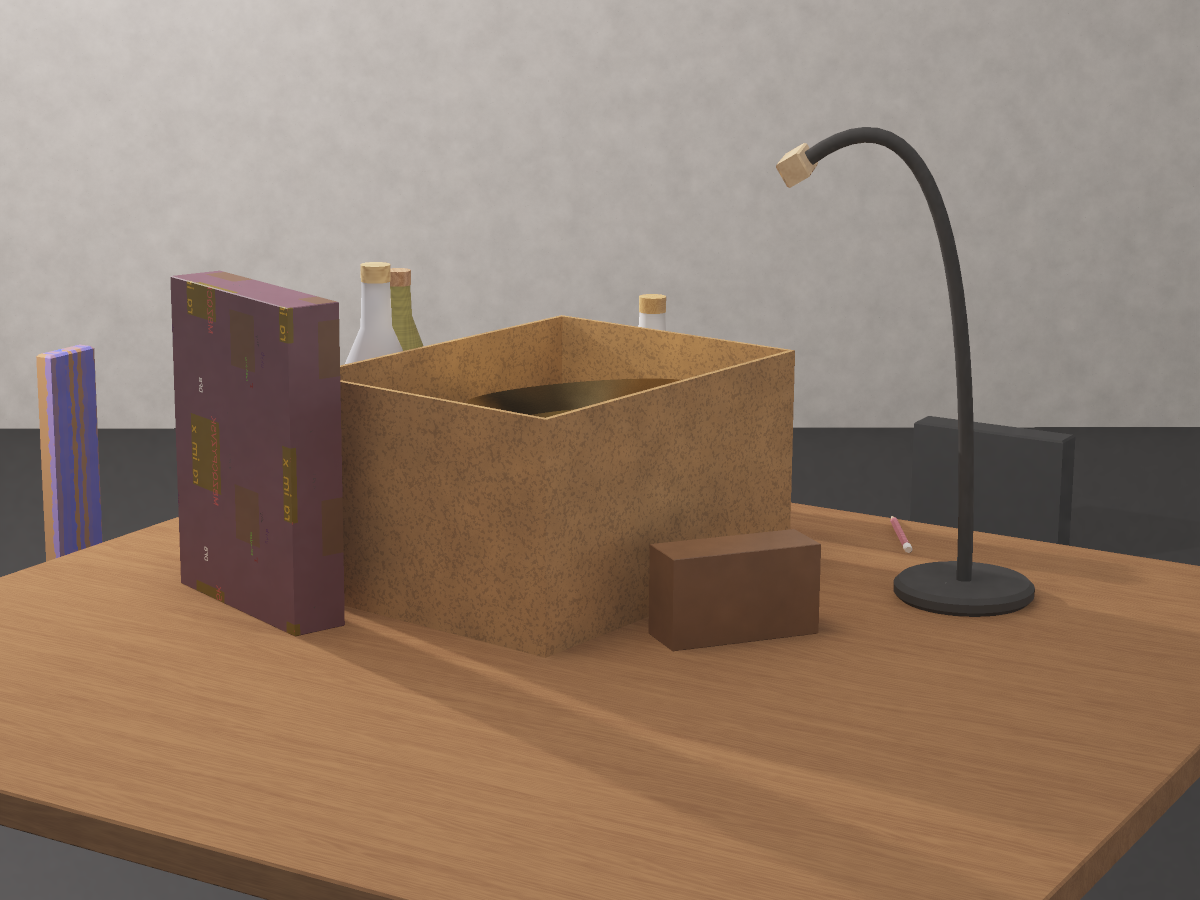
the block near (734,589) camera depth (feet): 7.2
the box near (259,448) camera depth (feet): 7.3
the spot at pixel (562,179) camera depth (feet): 18.6
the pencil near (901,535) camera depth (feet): 8.3
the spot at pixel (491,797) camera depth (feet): 6.1
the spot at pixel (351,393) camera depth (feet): 7.4
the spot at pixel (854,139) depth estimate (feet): 7.4
